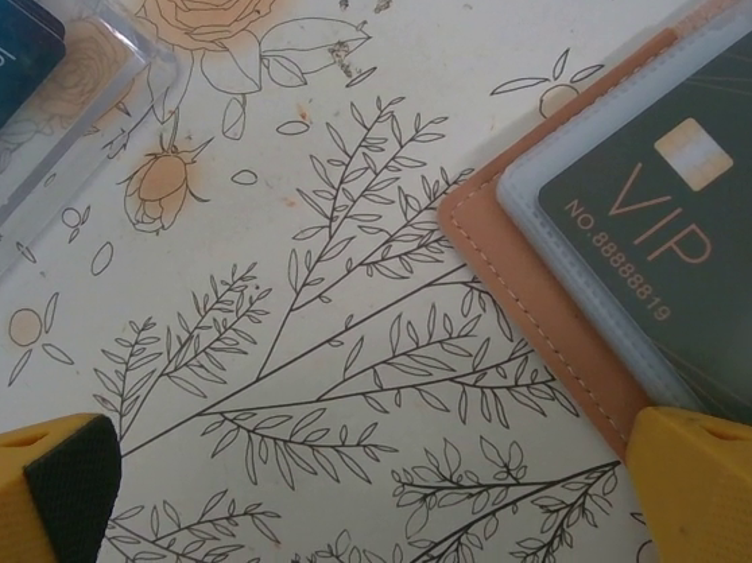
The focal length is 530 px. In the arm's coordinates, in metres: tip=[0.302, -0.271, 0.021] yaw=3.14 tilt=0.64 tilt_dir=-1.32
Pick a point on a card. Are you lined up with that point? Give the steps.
Card: pixel (677, 212)
Spot straight below the gripper: (385, 424)
Error right in the image ≈ 0.054 m
Error up in the image ≈ 0.038 m
Image right, in the arm's axes = (cos(yaw), sin(yaw)) = (cos(3.14), sin(3.14)) = (-1.000, 0.002)
Image up, in the arm's axes = (-sin(yaw), cos(yaw)) = (-0.002, -1.000)
Move = error right × image right + error up × image up = 0.054 × (-1.000, 0.002) + 0.038 × (-0.002, -1.000) = (-0.054, -0.038) m
Goal = tip + move = (0.302, -0.271) + (-0.054, -0.038) = (0.248, -0.309) m
Length of the move = √((-0.054)² + (-0.038)²) = 0.066 m
Lined up (within 0.02 m)? 0.066 ≥ 0.02, so no
